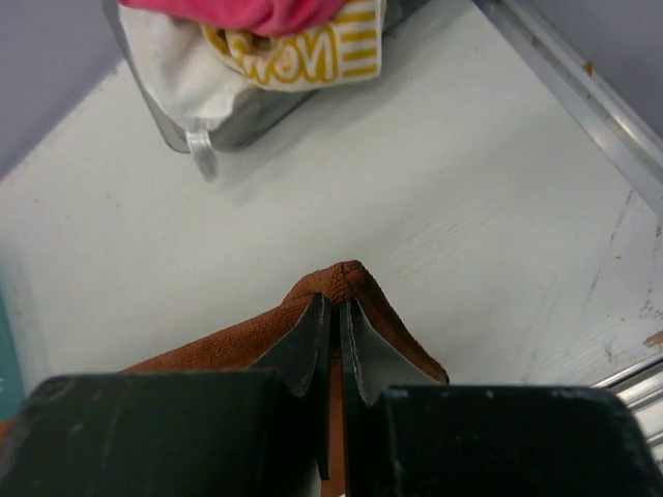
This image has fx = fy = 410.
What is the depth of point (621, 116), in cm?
37.9
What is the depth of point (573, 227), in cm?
38.2
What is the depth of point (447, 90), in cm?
44.0
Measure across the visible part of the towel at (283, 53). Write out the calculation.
Real size ~ 16.4 cm
Edges: (227, 64), (380, 36)
Size in pixels = sqrt((380 - 227)**2 + (64 - 36)**2) = 156 px
